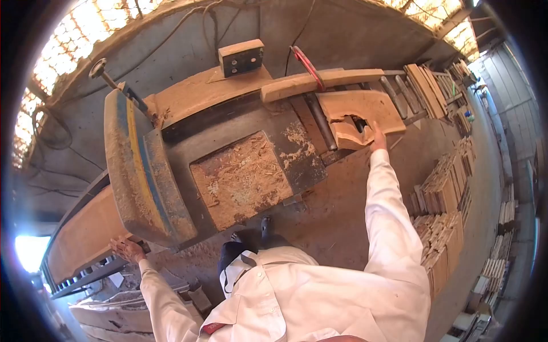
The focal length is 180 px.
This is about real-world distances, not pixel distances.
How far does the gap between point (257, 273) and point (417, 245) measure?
0.37m

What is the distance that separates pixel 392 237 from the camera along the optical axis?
0.29 metres

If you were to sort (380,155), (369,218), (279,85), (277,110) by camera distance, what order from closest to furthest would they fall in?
(369,218)
(380,155)
(279,85)
(277,110)

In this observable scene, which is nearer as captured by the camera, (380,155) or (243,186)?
(380,155)

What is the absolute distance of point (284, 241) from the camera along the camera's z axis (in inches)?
60.02

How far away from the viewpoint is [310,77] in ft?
2.02

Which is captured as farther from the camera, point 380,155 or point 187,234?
point 380,155

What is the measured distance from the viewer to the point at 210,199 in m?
0.59

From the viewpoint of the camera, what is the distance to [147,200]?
350mm

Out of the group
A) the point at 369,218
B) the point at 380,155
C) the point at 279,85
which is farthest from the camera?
the point at 279,85

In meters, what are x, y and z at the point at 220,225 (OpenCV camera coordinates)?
(-0.207, 0.165, 0.581)

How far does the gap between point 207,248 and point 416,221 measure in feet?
7.82

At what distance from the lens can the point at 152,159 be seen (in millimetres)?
441

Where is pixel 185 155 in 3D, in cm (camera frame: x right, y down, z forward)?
(-34.8, -8.8, 57.9)

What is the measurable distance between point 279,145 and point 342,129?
25.4cm

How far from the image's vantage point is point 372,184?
1.538 ft

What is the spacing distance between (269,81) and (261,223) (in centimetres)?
114.7

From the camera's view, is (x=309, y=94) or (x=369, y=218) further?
(x=309, y=94)

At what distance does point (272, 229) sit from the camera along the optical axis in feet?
4.97

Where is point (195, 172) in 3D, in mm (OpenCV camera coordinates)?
(-309, -25, 591)

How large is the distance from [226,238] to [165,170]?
3.674 feet

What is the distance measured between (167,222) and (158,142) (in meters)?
0.25

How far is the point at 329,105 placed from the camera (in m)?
0.67
